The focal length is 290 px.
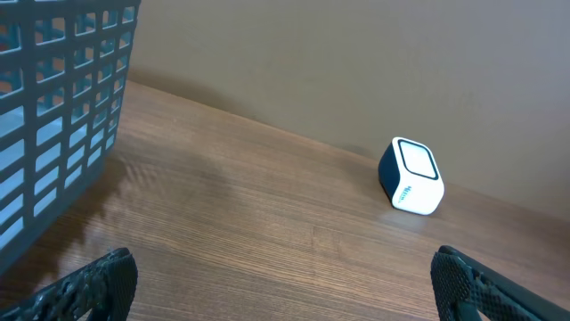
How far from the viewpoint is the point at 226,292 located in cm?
26.8

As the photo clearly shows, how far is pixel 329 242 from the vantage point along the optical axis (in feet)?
1.220

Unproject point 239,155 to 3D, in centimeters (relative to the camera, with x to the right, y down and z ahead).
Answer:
(-7.8, -1.0, 47.8)

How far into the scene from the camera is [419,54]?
1.766 ft

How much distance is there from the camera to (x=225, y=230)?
332 millimetres

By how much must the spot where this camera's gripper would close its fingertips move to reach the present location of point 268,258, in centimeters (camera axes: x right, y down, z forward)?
(-1.9, 7.3, 22.3)

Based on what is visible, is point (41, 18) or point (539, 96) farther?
point (539, 96)

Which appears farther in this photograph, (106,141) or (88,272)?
(106,141)

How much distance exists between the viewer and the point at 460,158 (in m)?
0.642

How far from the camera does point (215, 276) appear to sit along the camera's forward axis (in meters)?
0.277

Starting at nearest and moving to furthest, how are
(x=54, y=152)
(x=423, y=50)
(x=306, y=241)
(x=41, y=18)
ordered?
(x=41, y=18) → (x=54, y=152) → (x=306, y=241) → (x=423, y=50)

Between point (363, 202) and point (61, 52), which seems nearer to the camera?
point (61, 52)

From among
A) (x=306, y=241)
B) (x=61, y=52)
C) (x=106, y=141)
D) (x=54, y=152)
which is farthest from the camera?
(x=306, y=241)

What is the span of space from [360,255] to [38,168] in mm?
339

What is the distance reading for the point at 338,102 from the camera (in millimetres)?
592

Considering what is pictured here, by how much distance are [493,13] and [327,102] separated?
32.4 cm

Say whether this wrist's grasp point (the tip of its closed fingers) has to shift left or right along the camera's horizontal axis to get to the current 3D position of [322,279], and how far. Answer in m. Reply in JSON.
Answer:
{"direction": "right", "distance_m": 0.041}

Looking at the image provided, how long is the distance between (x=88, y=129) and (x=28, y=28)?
0.118m

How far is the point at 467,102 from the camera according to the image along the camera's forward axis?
1.899ft

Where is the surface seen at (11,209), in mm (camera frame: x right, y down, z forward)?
(-182, 31, 189)

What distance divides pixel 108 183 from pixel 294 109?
374 mm

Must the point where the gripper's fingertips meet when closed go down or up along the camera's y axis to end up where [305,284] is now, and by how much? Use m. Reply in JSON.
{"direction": "down", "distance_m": 0.096}

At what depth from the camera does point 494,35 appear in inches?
20.27

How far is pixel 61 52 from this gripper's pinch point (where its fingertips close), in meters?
0.197

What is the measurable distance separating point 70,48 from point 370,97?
505 millimetres

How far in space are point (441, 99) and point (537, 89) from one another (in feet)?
0.594

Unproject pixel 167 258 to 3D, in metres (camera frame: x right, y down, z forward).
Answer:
(-0.115, 0.093, 0.277)
